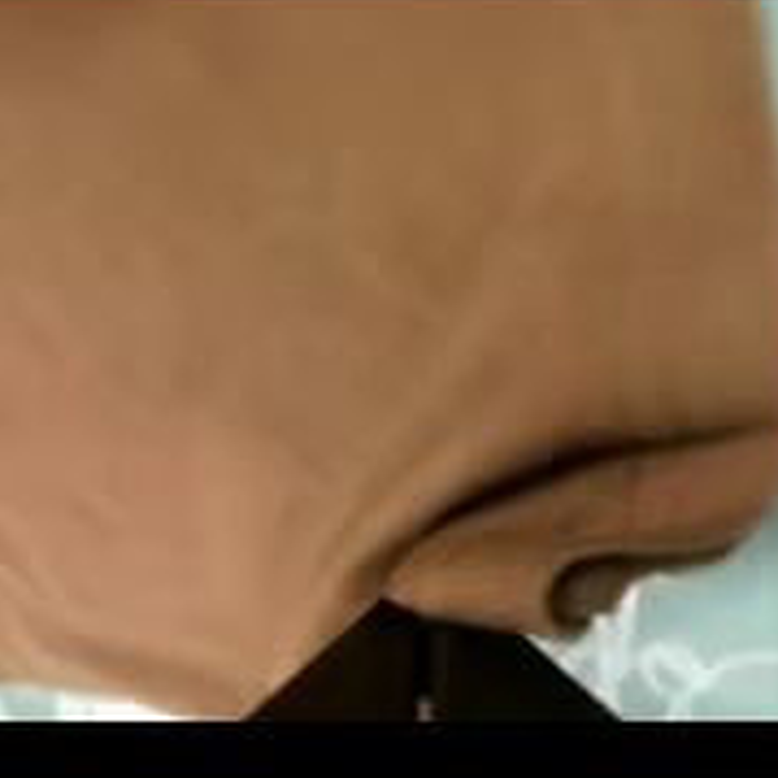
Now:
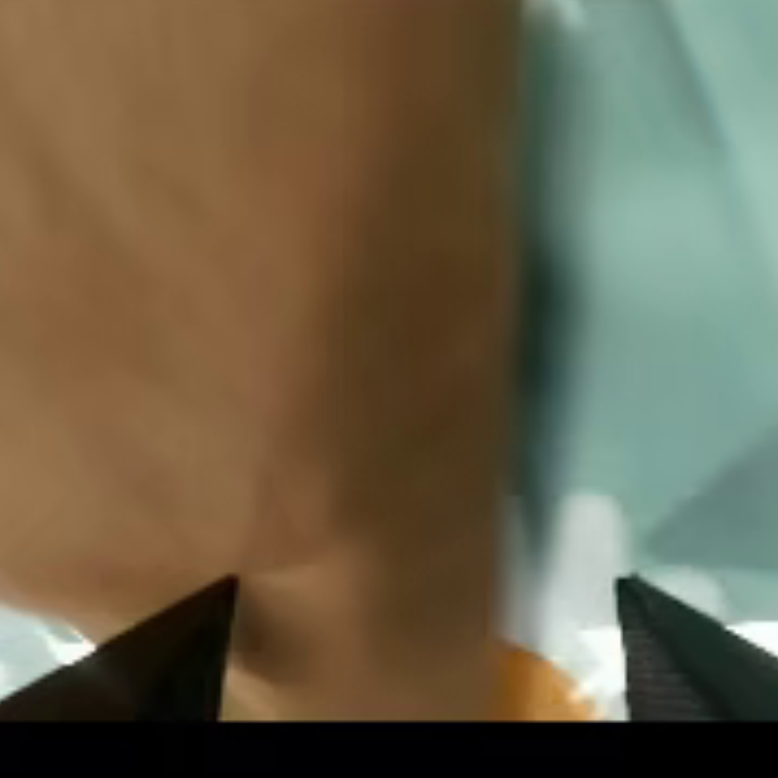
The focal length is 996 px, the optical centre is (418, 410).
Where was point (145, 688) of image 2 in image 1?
on the gripper
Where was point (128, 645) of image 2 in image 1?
on the gripper
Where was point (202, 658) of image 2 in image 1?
on the gripper
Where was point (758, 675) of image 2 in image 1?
on the gripper
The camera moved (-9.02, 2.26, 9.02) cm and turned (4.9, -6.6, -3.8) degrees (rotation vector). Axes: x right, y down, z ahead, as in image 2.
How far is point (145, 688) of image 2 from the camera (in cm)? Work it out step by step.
In image 1: it moves with the camera, so can't triangulate
Depth by eye ≈ 14.4 cm
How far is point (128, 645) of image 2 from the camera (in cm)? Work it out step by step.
In image 1: it moves with the camera, so can't triangulate
Depth by eye ≈ 15.7 cm
